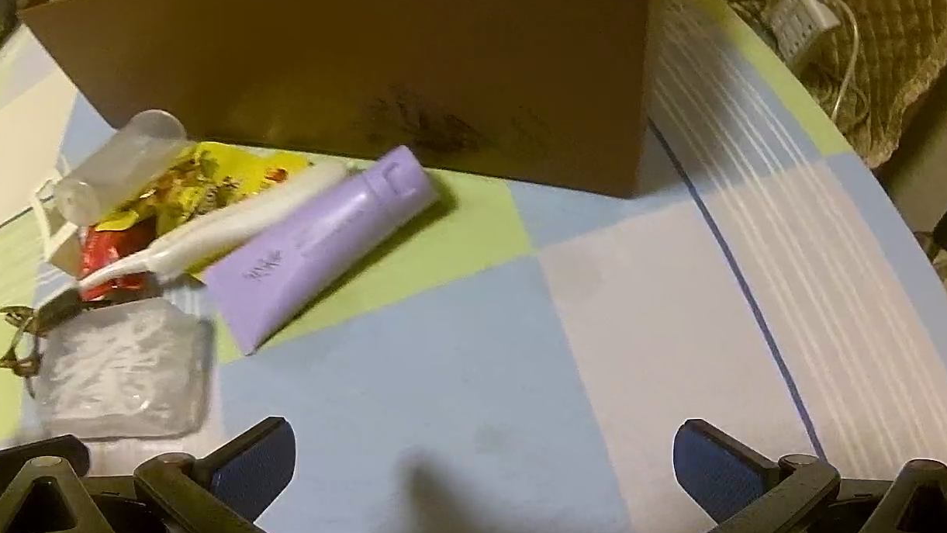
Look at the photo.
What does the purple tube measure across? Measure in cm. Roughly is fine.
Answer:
3
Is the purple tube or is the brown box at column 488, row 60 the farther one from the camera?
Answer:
purple tube
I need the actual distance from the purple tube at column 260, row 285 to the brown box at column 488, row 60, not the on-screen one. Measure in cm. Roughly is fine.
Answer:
13
